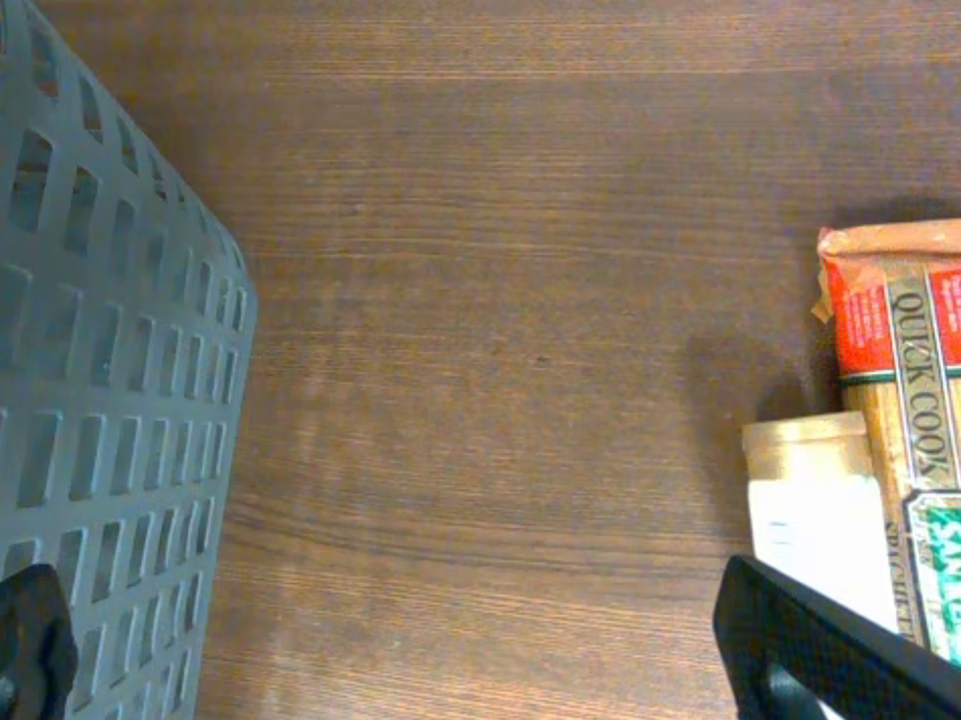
Question: The pasta pack vs. the grey basket located at (1, 415) — which is nearer the gripper?
Answer: grey basket

